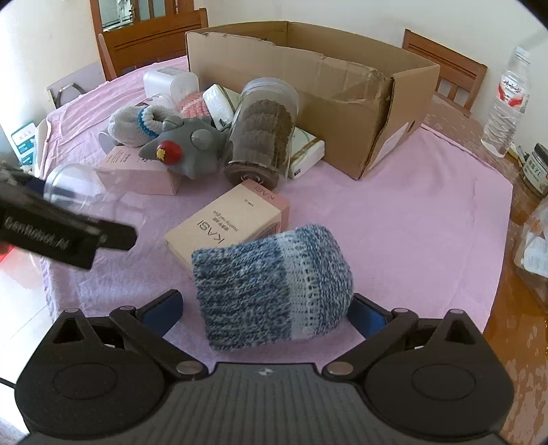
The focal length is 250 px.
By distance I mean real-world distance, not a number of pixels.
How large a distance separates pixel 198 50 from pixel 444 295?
37.4 centimetres

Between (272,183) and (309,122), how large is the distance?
80 mm

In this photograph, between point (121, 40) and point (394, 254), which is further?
point (121, 40)

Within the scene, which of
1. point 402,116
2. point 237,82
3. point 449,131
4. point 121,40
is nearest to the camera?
point 402,116

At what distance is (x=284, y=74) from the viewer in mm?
195

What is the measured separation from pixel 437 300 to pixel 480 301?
0.160ft

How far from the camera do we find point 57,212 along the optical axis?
0.10 m

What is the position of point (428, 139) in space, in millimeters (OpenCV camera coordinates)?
(228, -134, 284)

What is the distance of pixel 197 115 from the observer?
0.749ft

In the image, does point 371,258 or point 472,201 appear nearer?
point 371,258

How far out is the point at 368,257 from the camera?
0.17 meters

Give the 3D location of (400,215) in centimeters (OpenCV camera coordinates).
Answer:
(11.5, -1.7, 19.5)

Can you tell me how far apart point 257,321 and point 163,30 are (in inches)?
36.58

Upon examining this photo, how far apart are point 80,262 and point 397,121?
0.26 metres

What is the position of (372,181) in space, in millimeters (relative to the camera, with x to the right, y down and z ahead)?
(99, -50, 219)

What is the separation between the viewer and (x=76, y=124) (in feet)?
1.00

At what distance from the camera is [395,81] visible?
13.8 cm

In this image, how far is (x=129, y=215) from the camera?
7.46 inches

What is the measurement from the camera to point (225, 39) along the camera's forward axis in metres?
0.21

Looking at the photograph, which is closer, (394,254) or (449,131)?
(394,254)

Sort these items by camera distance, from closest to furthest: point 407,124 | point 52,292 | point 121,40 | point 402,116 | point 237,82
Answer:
point 52,292
point 402,116
point 407,124
point 237,82
point 121,40

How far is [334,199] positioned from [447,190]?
0.468 ft

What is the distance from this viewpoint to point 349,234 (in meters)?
0.18
